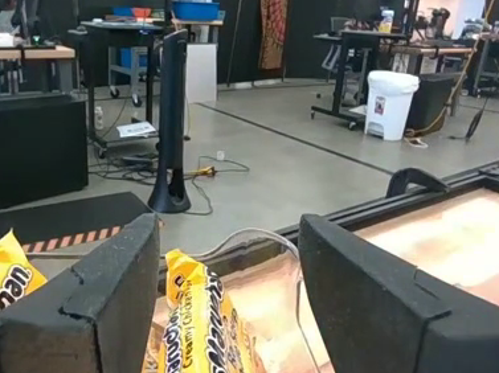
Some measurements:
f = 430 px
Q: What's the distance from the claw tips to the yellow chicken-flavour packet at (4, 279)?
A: Approximately 20.0 centimeters.
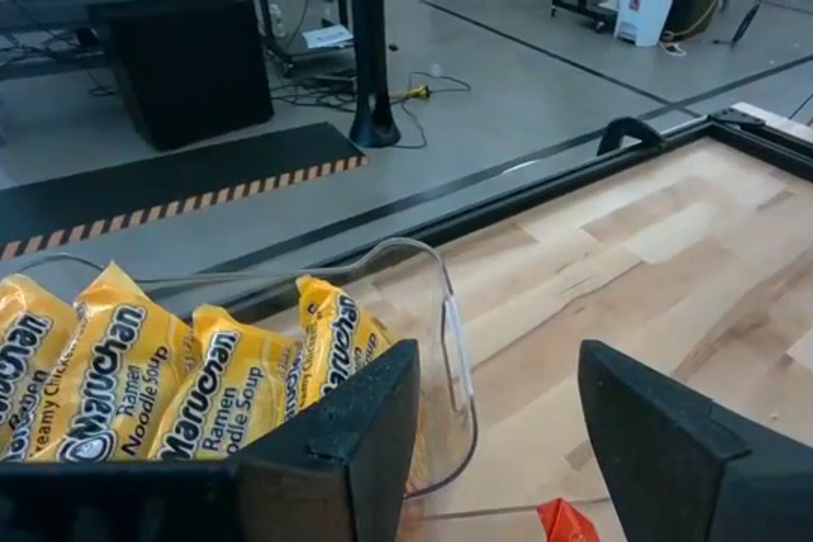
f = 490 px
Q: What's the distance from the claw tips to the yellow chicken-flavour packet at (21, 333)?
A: Approximately 28.4 centimeters.
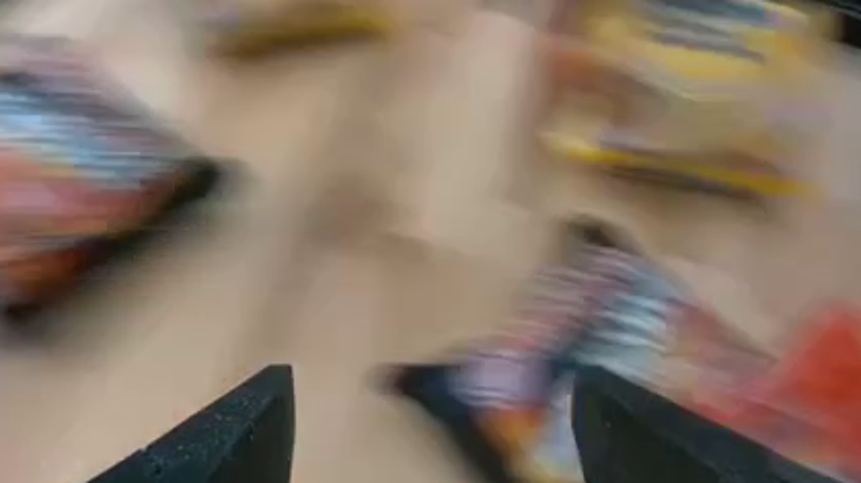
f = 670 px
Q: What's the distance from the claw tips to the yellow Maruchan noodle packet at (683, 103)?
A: Approximately 31.3 centimeters.
